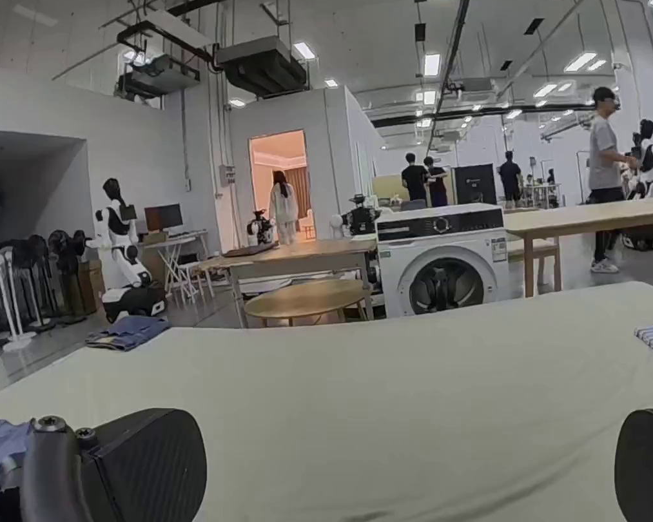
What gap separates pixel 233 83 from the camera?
5.518m

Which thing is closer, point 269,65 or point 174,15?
point 174,15

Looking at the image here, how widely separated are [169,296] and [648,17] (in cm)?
914.8

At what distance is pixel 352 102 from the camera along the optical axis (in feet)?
21.937

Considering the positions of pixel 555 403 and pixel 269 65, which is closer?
pixel 555 403

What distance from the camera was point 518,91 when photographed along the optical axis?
735.4 cm

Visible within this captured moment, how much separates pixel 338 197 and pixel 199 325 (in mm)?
3802

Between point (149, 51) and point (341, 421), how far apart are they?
20.785ft

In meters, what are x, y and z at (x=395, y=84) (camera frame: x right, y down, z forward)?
(1.611, -4.475, 8.465)

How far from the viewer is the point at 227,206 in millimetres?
6545

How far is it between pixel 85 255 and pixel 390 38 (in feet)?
26.854

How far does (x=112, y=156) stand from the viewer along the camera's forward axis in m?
4.833

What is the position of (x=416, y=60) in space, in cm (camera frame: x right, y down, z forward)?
(210.1, -512.7, 820.3)

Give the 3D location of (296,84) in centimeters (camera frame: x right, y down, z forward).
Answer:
(-63.6, -309.9, 606.9)

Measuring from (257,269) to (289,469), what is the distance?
1417 millimetres

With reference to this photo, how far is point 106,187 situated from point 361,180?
4744mm

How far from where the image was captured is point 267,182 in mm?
7143

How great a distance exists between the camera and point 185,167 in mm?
6206

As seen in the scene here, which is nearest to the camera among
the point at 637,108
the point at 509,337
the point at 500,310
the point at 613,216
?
the point at 509,337

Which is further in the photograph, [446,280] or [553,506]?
[446,280]

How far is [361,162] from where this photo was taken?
7.094 meters

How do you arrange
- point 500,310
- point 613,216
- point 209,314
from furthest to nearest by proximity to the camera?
1. point 209,314
2. point 613,216
3. point 500,310

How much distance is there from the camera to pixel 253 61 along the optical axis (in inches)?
197.93
